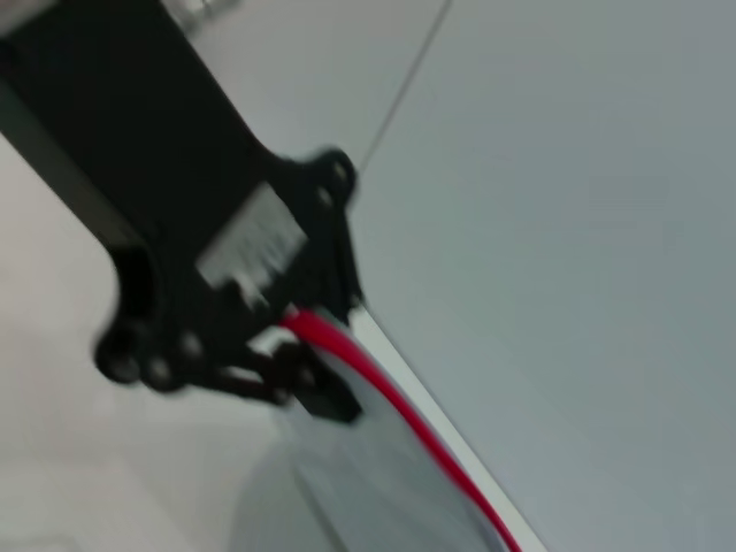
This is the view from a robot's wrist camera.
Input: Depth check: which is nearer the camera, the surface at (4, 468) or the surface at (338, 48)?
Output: The surface at (4, 468) is closest.
